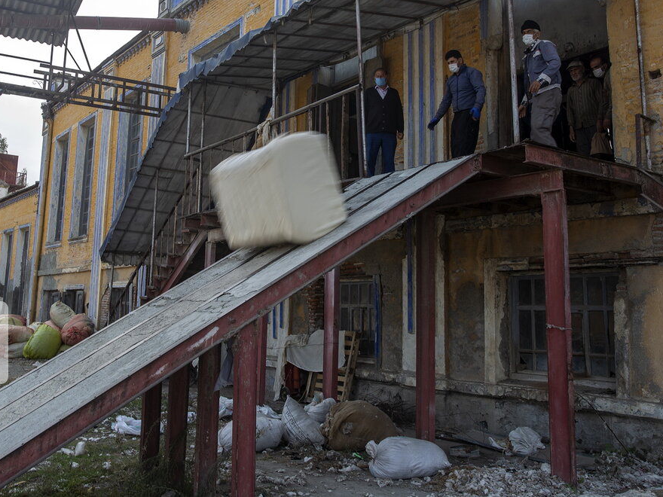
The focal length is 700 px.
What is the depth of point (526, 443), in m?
6.605
